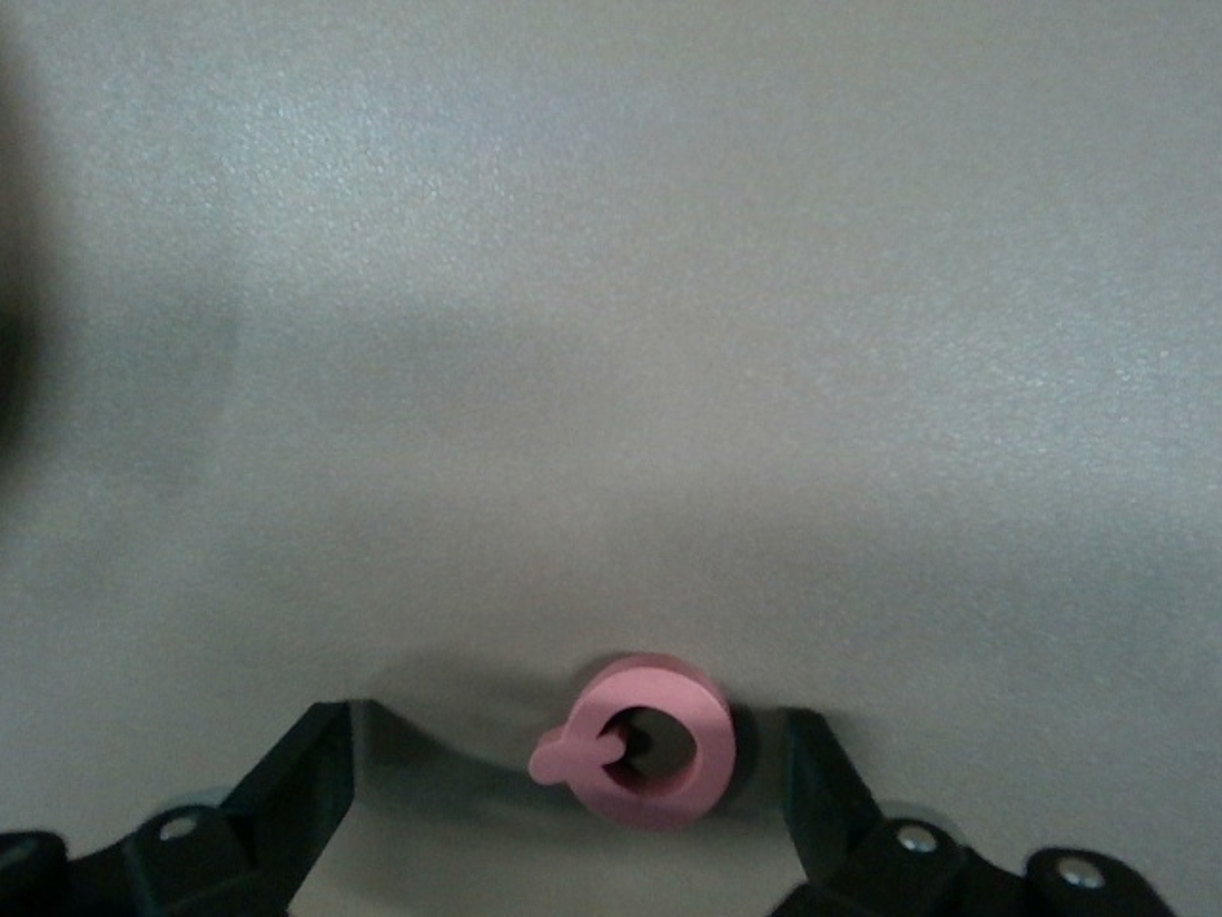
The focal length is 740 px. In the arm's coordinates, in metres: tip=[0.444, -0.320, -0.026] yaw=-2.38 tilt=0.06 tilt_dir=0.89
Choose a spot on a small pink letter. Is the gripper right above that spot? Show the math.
Small pink letter: at (638, 744)
Spot straight below the gripper: (570, 746)
Gap right in the picture ≈ 0.017 m
Gap up in the picture ≈ 0.010 m
Picture right, in the arm's axes = (cos(yaw), sin(yaw)) = (cos(-2.38), sin(-2.38)) = (-0.724, -0.690)
Picture up, in the arm's axes = (-sin(yaw), cos(yaw)) = (0.690, -0.724)
Move = gap right * picture right + gap up * picture up = 0.017 * (-0.724, -0.690) + 0.010 * (0.690, -0.724) = (-0.005, -0.019) m
Target = tip + move = (0.444, -0.320) + (-0.005, -0.019) = (0.439, -0.339) m
Length of the move = sqrt((-0.005)^2 + (-0.019)^2) = 0.01965 m
Lined up (within 0.02 m)? 0.01965 < 0.02, so yes
